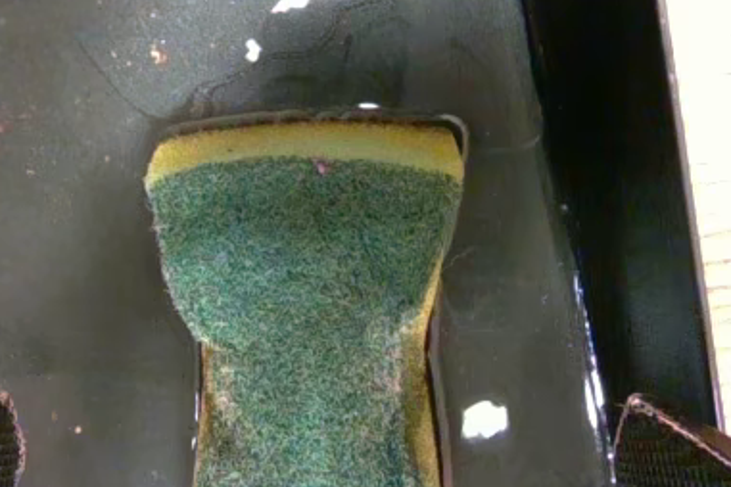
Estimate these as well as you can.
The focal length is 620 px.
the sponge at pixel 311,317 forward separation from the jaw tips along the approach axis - 1.5 centimeters
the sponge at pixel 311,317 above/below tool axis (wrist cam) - up: 1.0 centimeters
